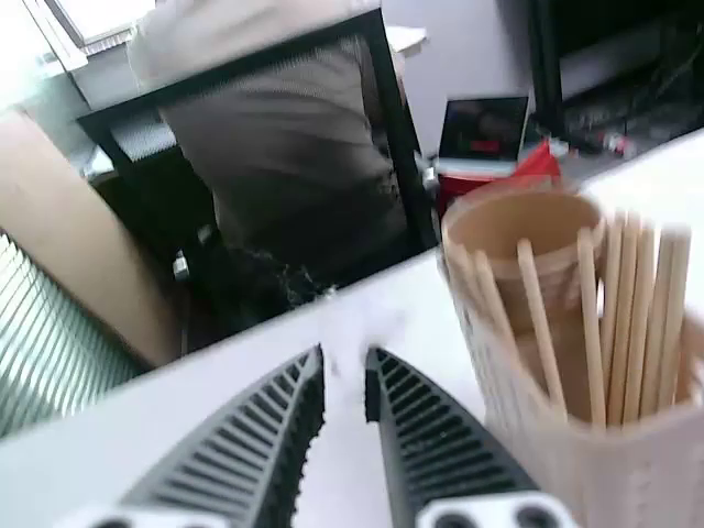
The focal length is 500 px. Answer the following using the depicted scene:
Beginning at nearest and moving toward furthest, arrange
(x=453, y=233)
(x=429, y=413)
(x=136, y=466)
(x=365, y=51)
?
(x=429, y=413)
(x=453, y=233)
(x=136, y=466)
(x=365, y=51)

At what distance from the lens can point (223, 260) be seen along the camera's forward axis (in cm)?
89.5

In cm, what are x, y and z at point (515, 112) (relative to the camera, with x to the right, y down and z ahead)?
(41.3, -38.8, 127.1)

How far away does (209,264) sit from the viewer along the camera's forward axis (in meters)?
0.897

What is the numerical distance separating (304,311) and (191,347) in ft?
2.980

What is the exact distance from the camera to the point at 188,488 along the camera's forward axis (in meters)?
0.082

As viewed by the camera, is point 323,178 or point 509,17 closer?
point 323,178

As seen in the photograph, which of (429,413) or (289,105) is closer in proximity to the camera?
(429,413)

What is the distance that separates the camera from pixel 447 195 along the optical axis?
56.51 inches

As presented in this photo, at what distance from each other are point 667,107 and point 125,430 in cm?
235.8

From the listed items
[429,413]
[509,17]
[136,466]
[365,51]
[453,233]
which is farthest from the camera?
[509,17]

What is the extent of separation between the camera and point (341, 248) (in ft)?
2.929

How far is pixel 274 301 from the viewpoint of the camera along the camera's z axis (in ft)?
2.974

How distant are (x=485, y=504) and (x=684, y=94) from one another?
2.588 m

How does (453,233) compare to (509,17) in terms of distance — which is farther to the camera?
(509,17)

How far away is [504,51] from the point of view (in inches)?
83.44

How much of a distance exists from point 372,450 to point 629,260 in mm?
228

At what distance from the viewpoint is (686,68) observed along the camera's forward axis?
2.082m

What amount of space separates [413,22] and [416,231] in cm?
137.4

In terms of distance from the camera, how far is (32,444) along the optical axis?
506mm

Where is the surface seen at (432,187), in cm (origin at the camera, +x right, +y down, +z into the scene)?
(14.4, -13.9, 89.6)

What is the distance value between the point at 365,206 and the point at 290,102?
8.68 inches

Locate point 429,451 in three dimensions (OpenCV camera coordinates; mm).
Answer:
(14, 35, 92)
